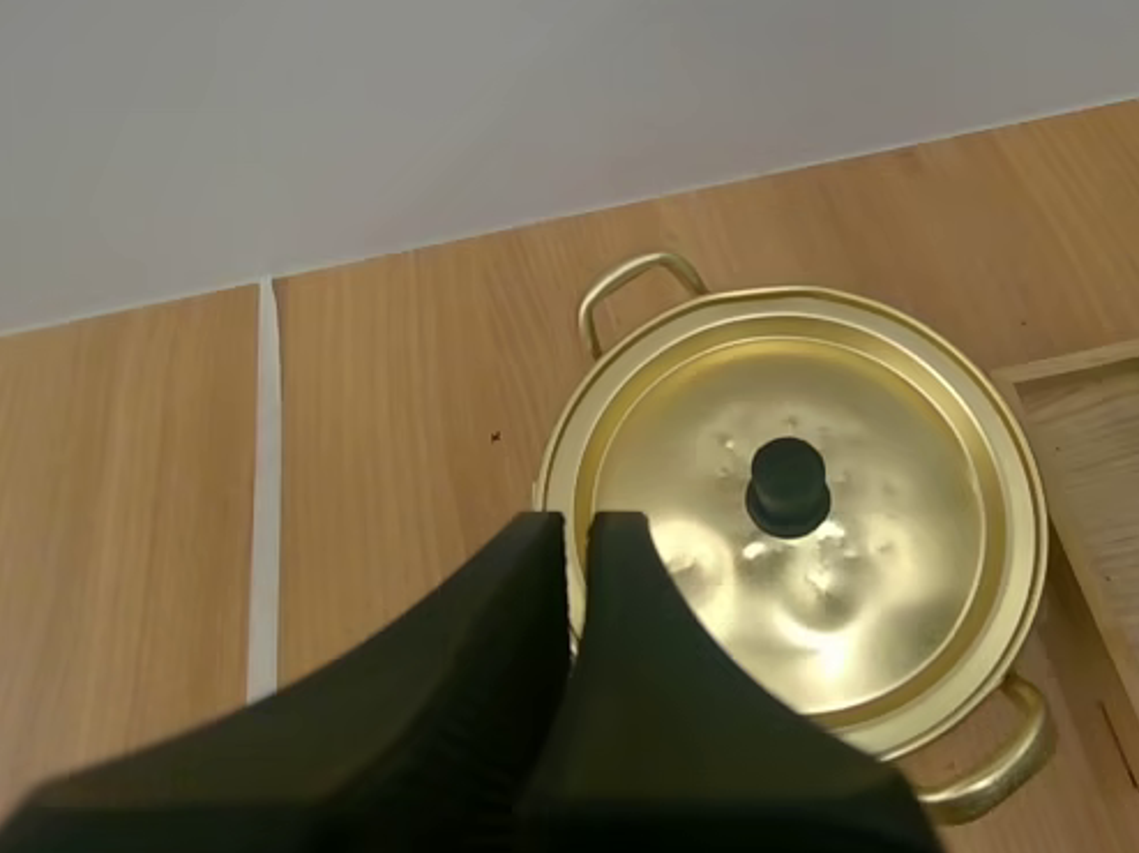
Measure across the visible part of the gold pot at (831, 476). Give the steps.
Actual size ≈ 16.9 cm
Opposite edges: (577, 392), (1029, 623)
Apparent size = sqrt((1029 - 577)^2 + (623 - 392)^2) = 508 px
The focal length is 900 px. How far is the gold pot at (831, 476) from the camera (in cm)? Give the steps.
Distance from the camera = focal length * actual size / apparent size = 900 * 16.9 / 508 = 29.9 cm
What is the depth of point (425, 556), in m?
0.38
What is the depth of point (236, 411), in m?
0.43
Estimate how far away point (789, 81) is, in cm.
42.5
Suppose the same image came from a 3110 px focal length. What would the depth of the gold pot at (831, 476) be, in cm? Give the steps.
Distance from the camera = focal length * actual size / apparent size = 3110 * 16.9 / 508 = 103.5 cm
